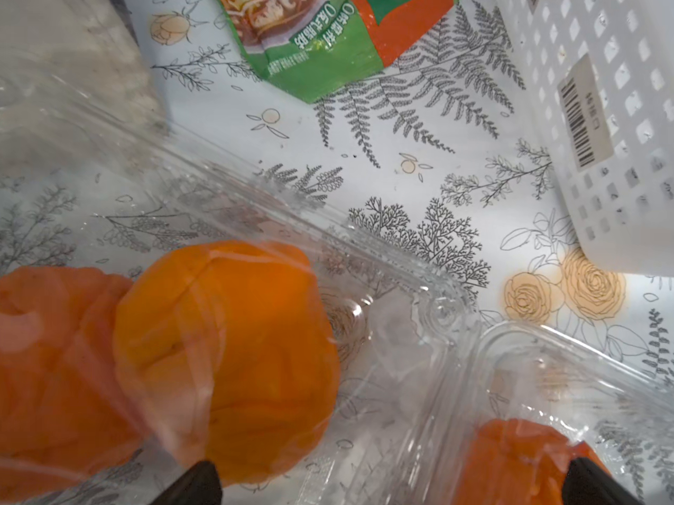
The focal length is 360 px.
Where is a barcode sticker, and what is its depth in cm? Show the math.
Position in the image: (578, 91)
Edge pixels: (572, 69), (597, 162)
Apparent size = sqrt((597 - 572)**2 + (162 - 69)**2) = 96 px
Physical size ~ 3.9 cm
Distance = focal length * physical size / apparent size = 360 * 3.9 / 96 = 14.6 cm
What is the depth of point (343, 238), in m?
0.173
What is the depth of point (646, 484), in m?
0.175
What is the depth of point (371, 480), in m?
0.154
